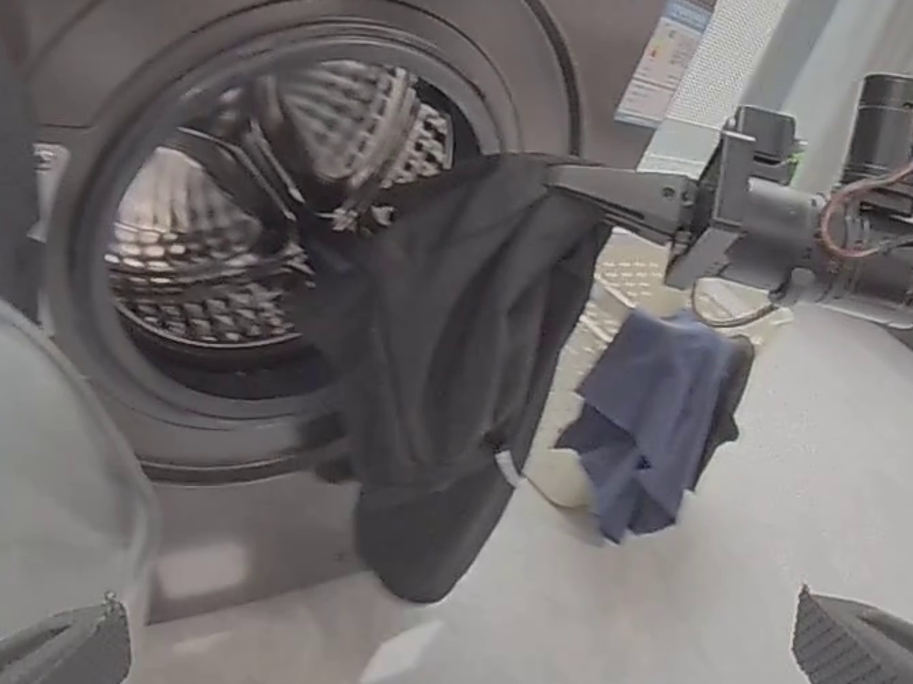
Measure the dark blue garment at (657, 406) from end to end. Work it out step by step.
Actual span ~ 28.5 cm
Edges: (586, 511), (713, 327)
Span in the image = sqrt((713 - 586)**2 + (511 - 327)**2) = 224 px
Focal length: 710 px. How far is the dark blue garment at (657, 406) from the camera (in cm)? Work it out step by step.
Depth = focal length * actual span / span in the image = 710 * 28.5 / 224 = 90.3 cm
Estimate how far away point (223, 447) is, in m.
0.544
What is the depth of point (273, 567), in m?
0.677
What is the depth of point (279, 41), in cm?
37.7
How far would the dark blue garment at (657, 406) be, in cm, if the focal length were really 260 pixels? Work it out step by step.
Depth = focal length * actual span / span in the image = 260 * 28.5 / 224 = 33.1 cm
